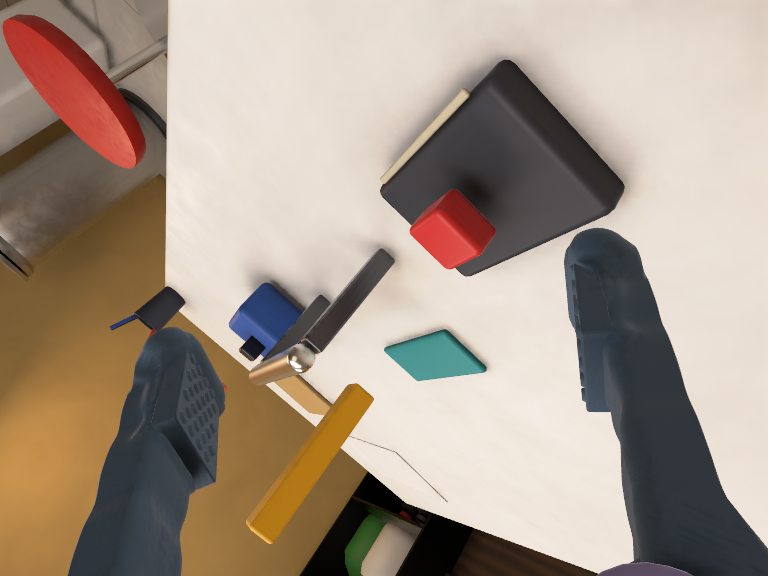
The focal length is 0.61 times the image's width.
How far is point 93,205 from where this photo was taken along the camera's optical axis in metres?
2.103

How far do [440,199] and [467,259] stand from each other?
0.036 m

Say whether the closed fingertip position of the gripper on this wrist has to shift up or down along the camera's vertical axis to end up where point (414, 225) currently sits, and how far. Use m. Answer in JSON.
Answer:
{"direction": "up", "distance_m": 0.045}

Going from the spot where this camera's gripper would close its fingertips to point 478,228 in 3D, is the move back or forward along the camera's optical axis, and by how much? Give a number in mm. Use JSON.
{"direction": "forward", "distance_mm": 116}

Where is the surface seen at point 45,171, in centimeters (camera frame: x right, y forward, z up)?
(-140.5, 197.7, 48.4)

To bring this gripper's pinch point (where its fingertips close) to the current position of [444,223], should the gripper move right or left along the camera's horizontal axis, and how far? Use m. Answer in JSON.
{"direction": "right", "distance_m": 0.032}

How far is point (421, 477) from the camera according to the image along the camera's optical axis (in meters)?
0.980

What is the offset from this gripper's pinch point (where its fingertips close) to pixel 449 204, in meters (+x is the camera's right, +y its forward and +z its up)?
(0.035, 0.112, 0.053)

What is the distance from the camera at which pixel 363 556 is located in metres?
2.449

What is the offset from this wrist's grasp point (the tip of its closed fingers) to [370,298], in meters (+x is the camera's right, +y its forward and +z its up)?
(-0.014, 0.367, -0.002)

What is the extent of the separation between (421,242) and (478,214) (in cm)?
3.6

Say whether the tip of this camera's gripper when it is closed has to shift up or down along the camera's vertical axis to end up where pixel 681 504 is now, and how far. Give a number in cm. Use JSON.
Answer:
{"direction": "down", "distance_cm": 1.8}

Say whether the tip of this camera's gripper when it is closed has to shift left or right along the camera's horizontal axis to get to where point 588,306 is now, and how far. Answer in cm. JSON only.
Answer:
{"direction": "right", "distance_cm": 4.3}

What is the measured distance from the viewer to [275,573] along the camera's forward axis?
2.484 meters

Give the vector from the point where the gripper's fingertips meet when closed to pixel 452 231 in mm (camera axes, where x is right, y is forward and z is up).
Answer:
(36, 113, 39)

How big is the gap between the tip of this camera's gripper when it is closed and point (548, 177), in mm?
143

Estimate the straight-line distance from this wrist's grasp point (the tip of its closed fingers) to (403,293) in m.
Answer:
0.317

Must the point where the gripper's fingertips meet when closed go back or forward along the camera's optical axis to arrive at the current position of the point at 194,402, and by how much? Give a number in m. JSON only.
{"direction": "back", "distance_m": 0.020}

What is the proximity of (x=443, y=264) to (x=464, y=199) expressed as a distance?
4.1 cm

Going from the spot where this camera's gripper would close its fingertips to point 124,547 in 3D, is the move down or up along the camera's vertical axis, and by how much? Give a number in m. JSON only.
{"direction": "down", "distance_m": 0.033}
